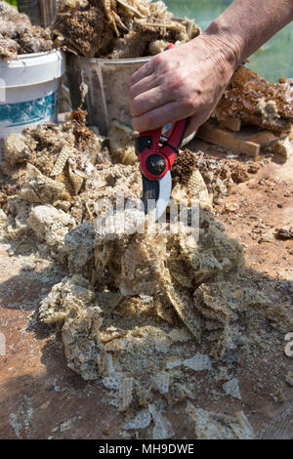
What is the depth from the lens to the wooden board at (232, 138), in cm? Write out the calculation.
Opposite edges: (198, 129), (259, 153)
Real span parallel to the image plane ≈ 11.6 cm
Span in the image = √((259 - 198)² + (153 - 129)²) = 66 px
Focal length ≈ 620 px
Depth = focal length × real span / span in the image = 620 × 11.6 / 66 = 109.0 cm
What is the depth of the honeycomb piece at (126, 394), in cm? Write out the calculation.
Opposite edges: (126, 376), (124, 411)
Real span parallel to the image plane ≈ 3.1 cm
Span in the image = √((126 - 124)² + (411 - 376)²) = 35 px
Depth = focal length × real span / span in the image = 620 × 3.1 / 35 = 54.9 cm
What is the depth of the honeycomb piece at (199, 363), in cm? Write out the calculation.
Opposite edges: (183, 364), (210, 360)
Real span parallel to the image plane ≈ 2.7 cm
Span in the image = √((210 - 183)² + (364 - 360)²) = 27 px
Depth = focal length × real span / span in the image = 620 × 2.7 / 27 = 62.0 cm
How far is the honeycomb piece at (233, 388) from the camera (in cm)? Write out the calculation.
Opposite edges: (233, 377), (233, 398)
Real span parallel to the image plane ≈ 2.0 cm
Span in the image = 398 - 377 = 21 px
Depth = focal length × real span / span in the image = 620 × 2.0 / 21 = 59.0 cm
